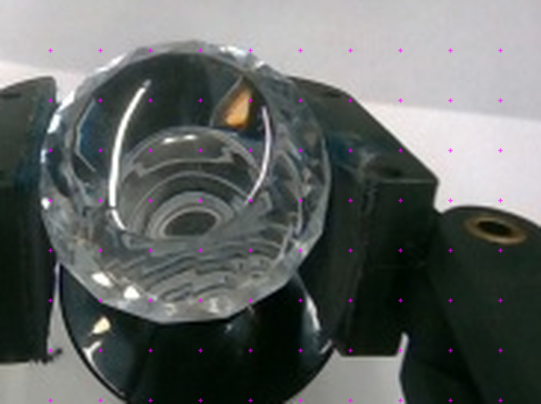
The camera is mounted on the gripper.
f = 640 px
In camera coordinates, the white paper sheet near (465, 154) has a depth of 16.1 centimetres.
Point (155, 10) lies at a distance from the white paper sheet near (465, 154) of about 8.5 centimetres.
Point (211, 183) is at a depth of 8.7 centimetres.
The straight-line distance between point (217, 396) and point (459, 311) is 4.2 centimetres.
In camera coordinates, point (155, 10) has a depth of 16.8 centimetres.
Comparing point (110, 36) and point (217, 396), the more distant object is point (110, 36).
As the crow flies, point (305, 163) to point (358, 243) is 1.2 centimetres.
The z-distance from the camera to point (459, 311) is 7.5 centimetres.
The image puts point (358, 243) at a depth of 8.6 centimetres.
